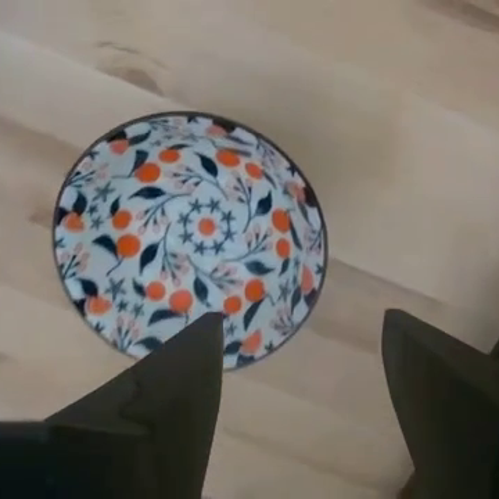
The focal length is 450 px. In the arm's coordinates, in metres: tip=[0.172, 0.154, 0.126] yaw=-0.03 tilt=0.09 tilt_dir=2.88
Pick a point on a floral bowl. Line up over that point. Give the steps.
Floral bowl: at (189, 237)
Spot straight below the gripper: (307, 225)
Gap right in the image: about -0.062 m
Gap up in the image: about -0.019 m
Image right, in the arm's axes = (cos(yaw), sin(yaw)) = (cos(-0.03), sin(-0.03)) = (1.000, -0.030)
Image up, in the arm's axes = (-sin(yaw), cos(yaw)) = (0.030, 1.000)
Move = gap right * image right + gap up * image up = -0.062 * (1.000, -0.030) + (-0.019) * (0.030, 1.000) = (-0.063, -0.017) m
New position = tip + move = (0.172, 0.154) + (-0.063, -0.017) = (0.109, 0.137) m
Length of the move = sqrt((-0.063)^2 + (-0.017)^2) = 0.065 m
Lined up already (within 0.02 m)? 0.065 >= 0.02, so no
